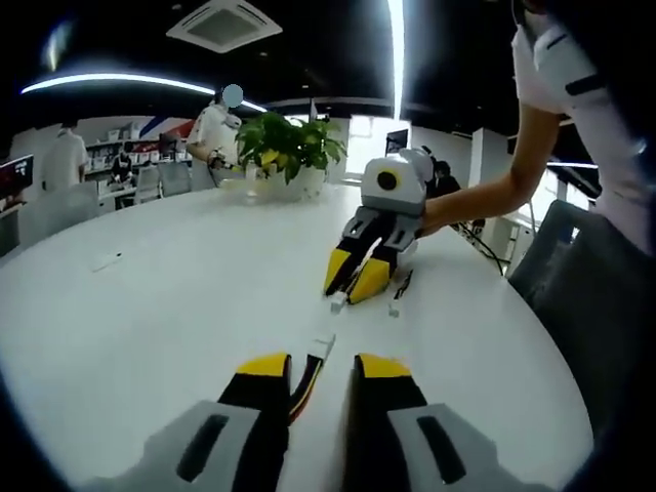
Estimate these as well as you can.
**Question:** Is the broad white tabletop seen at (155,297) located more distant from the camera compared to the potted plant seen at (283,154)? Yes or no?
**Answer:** no

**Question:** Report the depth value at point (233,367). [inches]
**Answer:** 4 in

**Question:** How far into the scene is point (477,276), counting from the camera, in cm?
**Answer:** 27 cm

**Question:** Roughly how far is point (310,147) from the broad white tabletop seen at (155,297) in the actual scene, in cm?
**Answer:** 60 cm

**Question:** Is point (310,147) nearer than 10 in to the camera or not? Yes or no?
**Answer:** no

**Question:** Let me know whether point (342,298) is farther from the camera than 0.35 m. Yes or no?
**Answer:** no

